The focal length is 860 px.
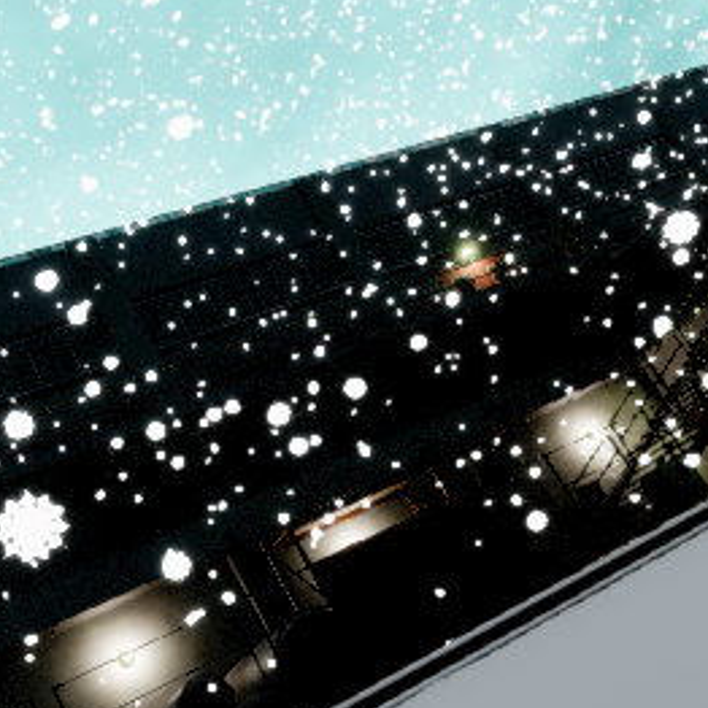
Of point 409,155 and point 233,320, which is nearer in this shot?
point 233,320

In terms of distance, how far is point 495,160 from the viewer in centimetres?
3324

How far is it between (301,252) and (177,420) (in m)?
10.8

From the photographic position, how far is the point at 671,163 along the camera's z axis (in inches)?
1439

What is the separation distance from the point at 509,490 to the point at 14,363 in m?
14.6

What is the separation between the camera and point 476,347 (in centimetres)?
2856

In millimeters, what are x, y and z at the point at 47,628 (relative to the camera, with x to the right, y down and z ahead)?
(-7009, 6254, 18319)

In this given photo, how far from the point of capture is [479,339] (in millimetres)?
28452

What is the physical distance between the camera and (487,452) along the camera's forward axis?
26362mm

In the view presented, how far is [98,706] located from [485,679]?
14953mm

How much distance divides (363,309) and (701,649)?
2454 cm

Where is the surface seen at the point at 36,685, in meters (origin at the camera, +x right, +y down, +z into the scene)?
(-7.53, 7.83, 18.80)

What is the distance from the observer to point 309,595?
22320 millimetres

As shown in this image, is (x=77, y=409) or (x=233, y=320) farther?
(x=233, y=320)

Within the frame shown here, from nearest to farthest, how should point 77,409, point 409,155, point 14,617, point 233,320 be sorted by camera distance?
point 14,617 → point 77,409 → point 233,320 → point 409,155

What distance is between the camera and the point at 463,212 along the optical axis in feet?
104

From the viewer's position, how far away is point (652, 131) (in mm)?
36970

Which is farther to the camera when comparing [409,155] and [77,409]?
[409,155]

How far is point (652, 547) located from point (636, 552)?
0.30 m

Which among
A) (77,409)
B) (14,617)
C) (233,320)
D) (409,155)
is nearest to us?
(14,617)

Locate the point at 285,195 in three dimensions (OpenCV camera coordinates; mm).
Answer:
(-2416, -4927, 29135)

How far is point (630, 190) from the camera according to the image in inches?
1370

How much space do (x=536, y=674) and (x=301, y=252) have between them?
2336cm
